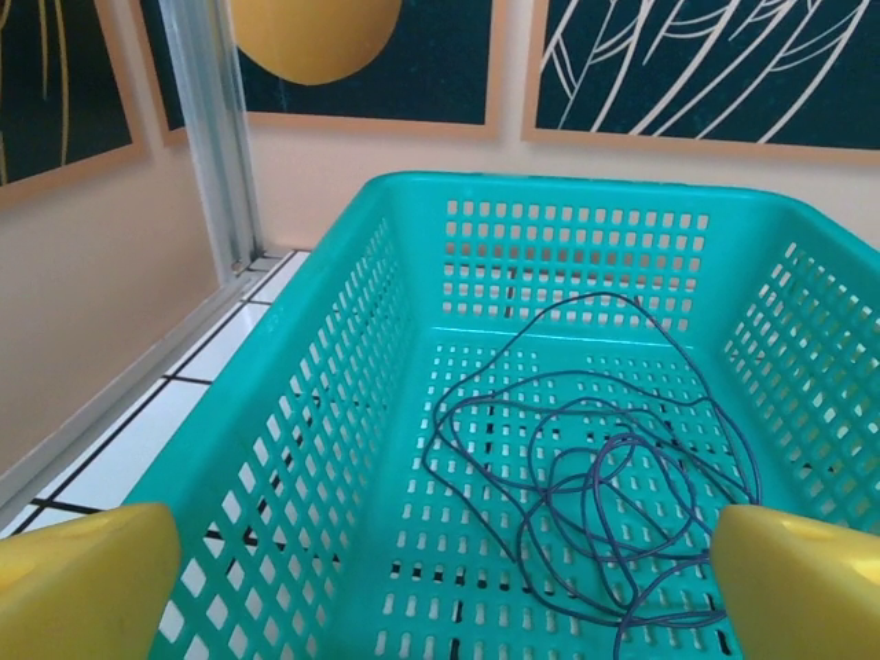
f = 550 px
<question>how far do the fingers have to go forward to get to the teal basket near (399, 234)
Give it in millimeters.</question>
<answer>266mm.</answer>
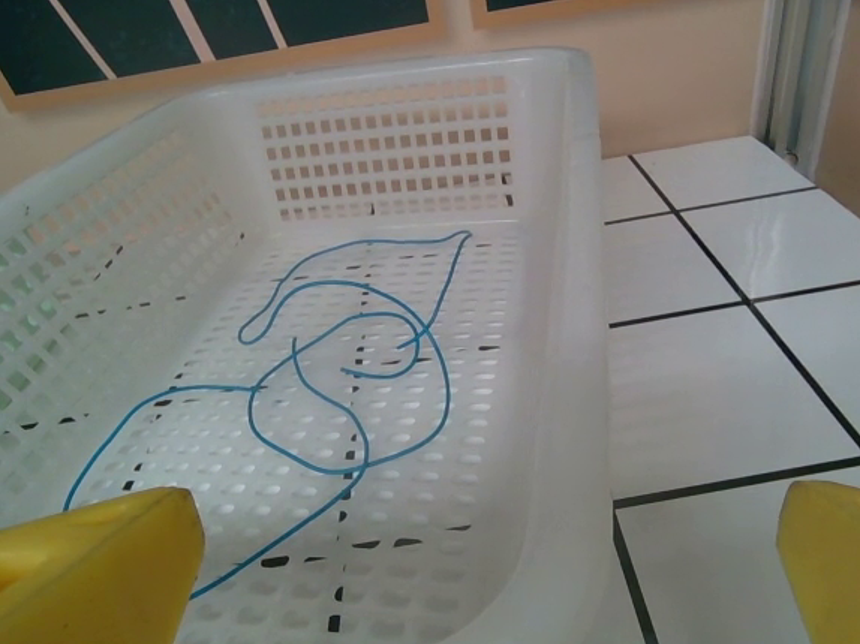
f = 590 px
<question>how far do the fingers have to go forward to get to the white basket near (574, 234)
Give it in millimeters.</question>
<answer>89mm.</answer>
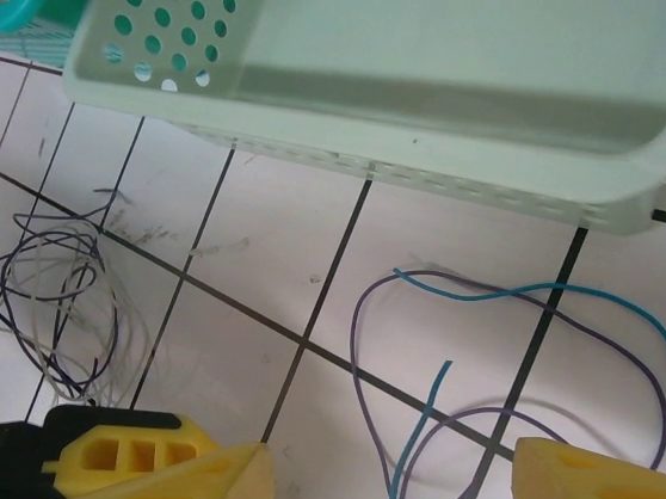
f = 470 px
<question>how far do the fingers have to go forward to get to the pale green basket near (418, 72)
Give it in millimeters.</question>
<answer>175mm.</answer>
